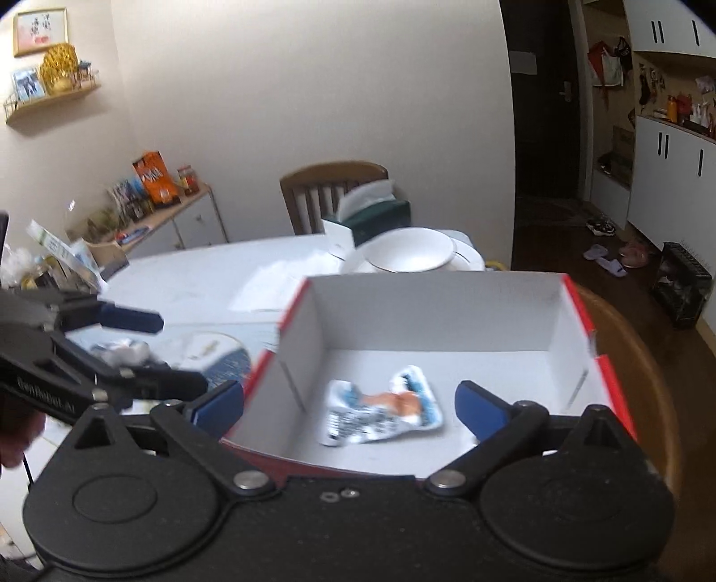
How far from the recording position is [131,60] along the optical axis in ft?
3.218

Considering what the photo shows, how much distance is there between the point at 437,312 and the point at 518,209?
2549mm

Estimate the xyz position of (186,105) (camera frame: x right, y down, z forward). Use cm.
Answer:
(-71.5, -87.4, 113.4)

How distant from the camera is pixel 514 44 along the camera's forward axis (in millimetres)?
1812

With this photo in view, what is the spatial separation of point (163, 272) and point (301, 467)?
72.7 cm

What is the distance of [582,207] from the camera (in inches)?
91.88

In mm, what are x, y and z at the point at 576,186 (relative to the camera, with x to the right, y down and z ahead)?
(2075, -1093, 2410)

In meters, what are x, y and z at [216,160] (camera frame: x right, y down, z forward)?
(-0.590, -0.641, 1.288)

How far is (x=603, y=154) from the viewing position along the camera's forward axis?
6.409 feet

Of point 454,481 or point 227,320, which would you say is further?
point 227,320

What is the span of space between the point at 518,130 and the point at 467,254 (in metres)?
2.568

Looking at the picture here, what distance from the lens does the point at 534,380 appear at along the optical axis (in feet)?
1.049

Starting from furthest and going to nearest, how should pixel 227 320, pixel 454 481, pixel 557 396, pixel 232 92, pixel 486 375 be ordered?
pixel 232 92 > pixel 227 320 > pixel 486 375 > pixel 557 396 > pixel 454 481

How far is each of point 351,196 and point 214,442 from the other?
21.22 inches

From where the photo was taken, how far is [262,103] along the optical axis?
1.120 meters

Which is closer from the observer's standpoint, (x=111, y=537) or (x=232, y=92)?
(x=111, y=537)

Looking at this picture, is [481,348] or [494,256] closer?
[481,348]

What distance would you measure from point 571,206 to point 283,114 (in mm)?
2527

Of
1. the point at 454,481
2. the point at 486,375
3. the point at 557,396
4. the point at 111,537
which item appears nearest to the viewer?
the point at 111,537

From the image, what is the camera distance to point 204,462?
0.190ft

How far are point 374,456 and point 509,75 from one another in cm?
128.6

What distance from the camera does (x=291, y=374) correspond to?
0.315m

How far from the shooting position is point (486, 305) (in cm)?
33.3
